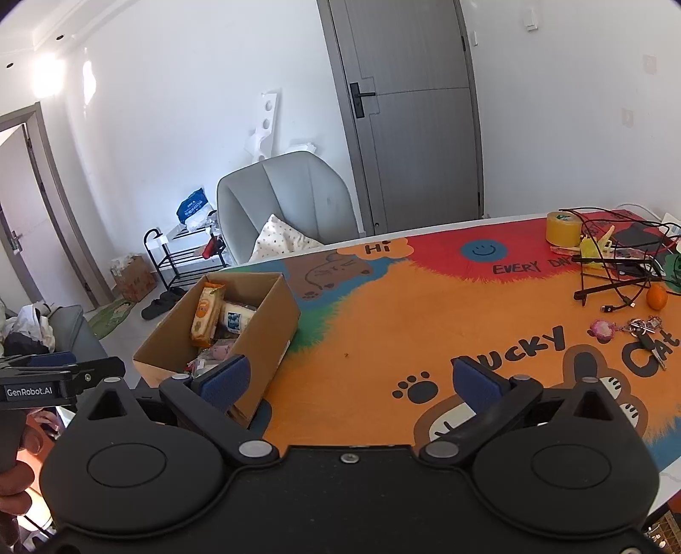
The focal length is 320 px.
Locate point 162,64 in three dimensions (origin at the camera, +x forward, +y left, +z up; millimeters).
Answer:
(1419, 1203, 1392)

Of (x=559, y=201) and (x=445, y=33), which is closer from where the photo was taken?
(x=559, y=201)

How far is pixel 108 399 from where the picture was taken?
6.7 cm

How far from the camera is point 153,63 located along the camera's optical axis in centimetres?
140.3

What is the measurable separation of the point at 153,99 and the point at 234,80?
603 mm

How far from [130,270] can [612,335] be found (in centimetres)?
268.6

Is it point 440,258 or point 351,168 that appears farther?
point 351,168

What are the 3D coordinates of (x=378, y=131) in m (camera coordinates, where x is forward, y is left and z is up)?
(1.720, -0.166, 0.881)

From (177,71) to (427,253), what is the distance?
1983 millimetres

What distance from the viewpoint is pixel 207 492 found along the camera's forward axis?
4.1 centimetres

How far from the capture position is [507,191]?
4.977ft

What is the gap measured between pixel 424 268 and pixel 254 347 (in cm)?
31.8

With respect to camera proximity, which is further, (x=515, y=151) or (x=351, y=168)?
(x=351, y=168)

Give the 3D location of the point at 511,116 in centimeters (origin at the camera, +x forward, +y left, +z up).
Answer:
(122.9, -77.3, 78.4)

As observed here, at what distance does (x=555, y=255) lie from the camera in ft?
1.591

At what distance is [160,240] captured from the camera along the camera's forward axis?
185.1 cm

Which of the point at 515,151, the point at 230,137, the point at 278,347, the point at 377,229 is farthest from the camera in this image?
the point at 377,229

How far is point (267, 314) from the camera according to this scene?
36.9cm

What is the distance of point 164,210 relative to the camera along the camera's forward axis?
199.5 cm

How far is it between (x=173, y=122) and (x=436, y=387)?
7.059ft

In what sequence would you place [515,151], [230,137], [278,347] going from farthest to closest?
[230,137] → [515,151] → [278,347]

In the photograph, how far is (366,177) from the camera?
6.163ft

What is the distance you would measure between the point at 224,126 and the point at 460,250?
174.9 cm
